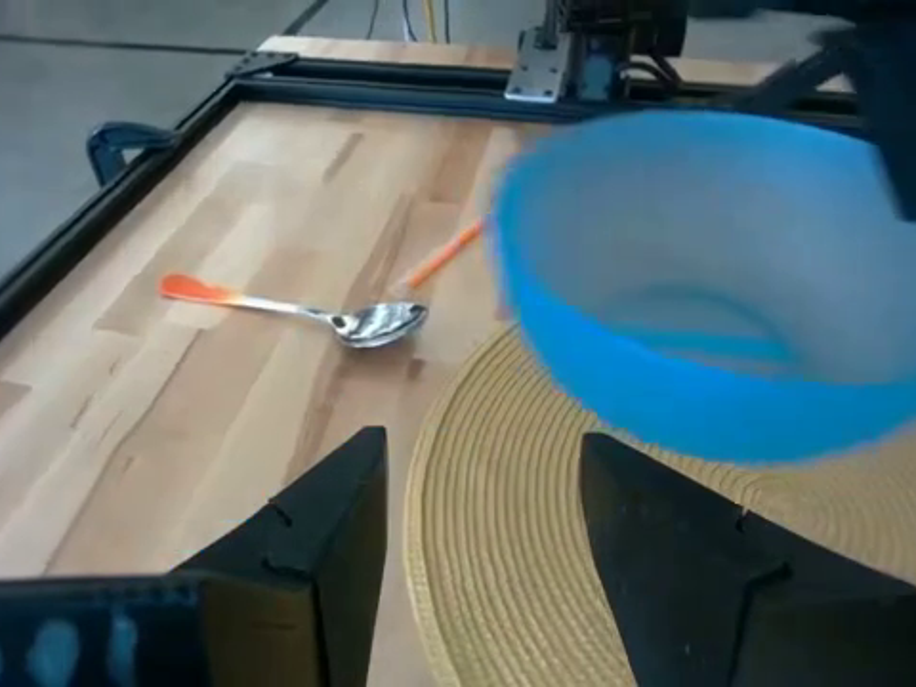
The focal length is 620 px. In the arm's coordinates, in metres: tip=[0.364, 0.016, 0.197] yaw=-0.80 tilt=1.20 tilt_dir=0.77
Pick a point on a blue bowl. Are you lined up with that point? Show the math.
Blue bowl: pixel (758, 317)
Going straight down, the gripper lands: below the picture
Error right in the picture: about 0.132 m
Error up in the picture: about 0.143 m
Picture right, in the arm's axes = (cos(yaw), sin(yaw)) = (cos(-0.80), sin(-0.80)) = (0.697, -0.717)
Picture up, in the arm's axes = (-sin(yaw), cos(yaw)) = (0.717, 0.697)
Move = error right * picture right + error up * picture up = 0.132 * (0.697, -0.717) + 0.143 * (0.717, 0.697) = (0.195, 0.005) m
New position = tip + move = (0.364, 0.016) + (0.195, 0.005) = (0.559, 0.021) m
Distance to move = sqrt(0.195^2 + 0.005^2) = 0.195 m
Lined up (within 0.02 m)? 0.195 >= 0.02, so no
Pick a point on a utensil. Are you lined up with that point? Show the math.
Utensil: pixel (367, 327)
Going straight down, the gripper lands: below the picture
Error right in the picture: about -0.053 m
Error up in the picture: about 0.227 m
Picture right, in the arm's axes = (cos(yaw), sin(yaw)) = (cos(-0.80), sin(-0.80)) = (0.697, -0.717)
Picture up, in the arm's axes = (-sin(yaw), cos(yaw)) = (0.717, 0.697)
Move = error right * picture right + error up * picture up = -0.053 * (0.697, -0.717) + 0.227 * (0.717, 0.697) = (0.126, 0.196) m
New position = tip + move = (0.364, 0.016) + (0.126, 0.196) = (0.490, 0.212) m
Distance to move = sqrt(0.126^2 + 0.196^2) = 0.233 m
Lined up (within 0.02 m)? 0.233 >= 0.02, so no
